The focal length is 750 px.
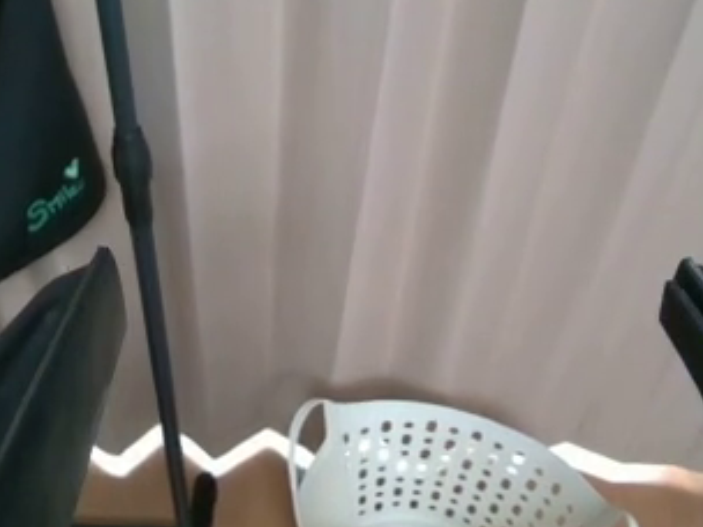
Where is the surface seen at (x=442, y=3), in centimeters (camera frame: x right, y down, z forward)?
(9.7, -27.5, 80.8)

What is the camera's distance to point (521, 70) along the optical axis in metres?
0.856

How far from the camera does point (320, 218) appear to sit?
101.9cm

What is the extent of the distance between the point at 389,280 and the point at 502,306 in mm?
174

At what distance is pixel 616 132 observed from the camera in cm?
91.1

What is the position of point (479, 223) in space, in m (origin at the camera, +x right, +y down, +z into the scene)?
(0.173, -0.053, 1.004)

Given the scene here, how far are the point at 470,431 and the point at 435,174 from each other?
48.1 cm

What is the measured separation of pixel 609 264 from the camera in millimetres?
1044

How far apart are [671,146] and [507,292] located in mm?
296

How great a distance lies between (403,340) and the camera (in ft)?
3.798

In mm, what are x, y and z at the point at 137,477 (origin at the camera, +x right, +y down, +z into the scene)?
(-392, 394, 1330)

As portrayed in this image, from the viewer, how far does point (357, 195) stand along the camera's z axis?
0.990m

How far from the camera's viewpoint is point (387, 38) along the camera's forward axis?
2.775 ft

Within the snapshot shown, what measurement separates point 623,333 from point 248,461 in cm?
71.5

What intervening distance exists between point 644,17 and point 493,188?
10.37 inches

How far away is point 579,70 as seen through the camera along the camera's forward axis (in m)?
0.857

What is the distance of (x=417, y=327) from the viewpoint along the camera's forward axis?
113.7 cm
